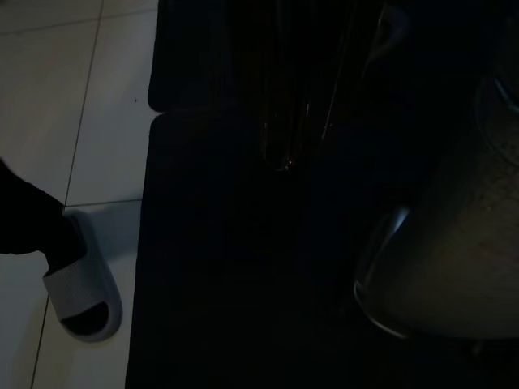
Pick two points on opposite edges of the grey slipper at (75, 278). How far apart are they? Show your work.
Physical span ≈ 11.5 cm
Edge pixels: (47, 290), (107, 266)
Span in pixels = sqrt((107 - 47)^2 + (290 - 266)^2) = 65 px
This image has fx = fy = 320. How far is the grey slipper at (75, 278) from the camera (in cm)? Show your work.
Distance from the camera = focal length * physical span / span in pixels = 320 * 11.5 / 65 = 56.6 cm
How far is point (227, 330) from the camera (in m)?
0.546
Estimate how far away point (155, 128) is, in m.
0.722
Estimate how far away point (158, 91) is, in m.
0.748
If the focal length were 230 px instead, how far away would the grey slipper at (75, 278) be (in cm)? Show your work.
Distance from the camera = focal length * physical span / span in pixels = 230 * 11.5 / 65 = 40.7 cm
